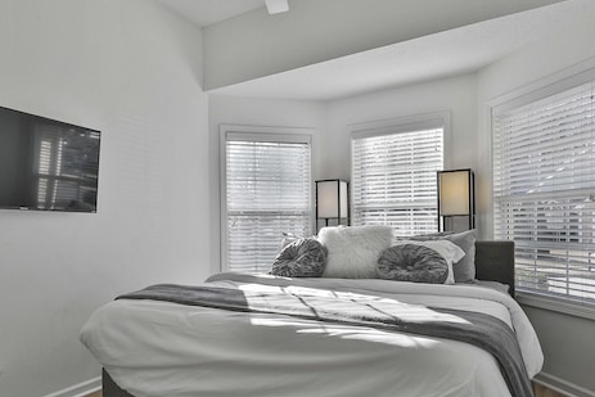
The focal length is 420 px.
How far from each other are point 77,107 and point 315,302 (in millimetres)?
2209

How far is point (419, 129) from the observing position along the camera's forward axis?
13.8 feet

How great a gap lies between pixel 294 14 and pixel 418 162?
1798 mm

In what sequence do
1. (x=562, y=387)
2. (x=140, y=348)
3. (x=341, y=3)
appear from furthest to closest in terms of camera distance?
(x=341, y=3), (x=562, y=387), (x=140, y=348)

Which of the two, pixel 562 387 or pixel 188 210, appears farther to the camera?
pixel 188 210

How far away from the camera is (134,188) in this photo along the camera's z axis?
11.2 feet

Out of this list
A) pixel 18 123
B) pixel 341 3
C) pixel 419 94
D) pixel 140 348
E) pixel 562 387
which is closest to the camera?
pixel 140 348

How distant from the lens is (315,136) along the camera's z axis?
187 inches

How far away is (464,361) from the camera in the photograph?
4.59 feet

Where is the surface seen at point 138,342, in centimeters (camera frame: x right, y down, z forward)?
(-80, 72, 205)

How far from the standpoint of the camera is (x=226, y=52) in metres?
4.17

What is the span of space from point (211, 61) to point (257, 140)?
0.90m

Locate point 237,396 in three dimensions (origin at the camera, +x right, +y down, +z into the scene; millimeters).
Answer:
(-260, 849, 1754)

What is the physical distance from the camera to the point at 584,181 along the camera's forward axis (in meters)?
2.94

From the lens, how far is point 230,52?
4151mm

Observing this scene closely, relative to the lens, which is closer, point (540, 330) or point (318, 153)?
point (540, 330)

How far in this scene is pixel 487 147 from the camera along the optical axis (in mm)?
3793

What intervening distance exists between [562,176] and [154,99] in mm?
3252

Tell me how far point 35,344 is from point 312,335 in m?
2.05

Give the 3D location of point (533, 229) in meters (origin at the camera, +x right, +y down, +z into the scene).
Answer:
(1.81, 0.24, 3.30)

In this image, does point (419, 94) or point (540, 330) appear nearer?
point (540, 330)

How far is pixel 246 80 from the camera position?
405 centimetres

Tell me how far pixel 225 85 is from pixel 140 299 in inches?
99.1
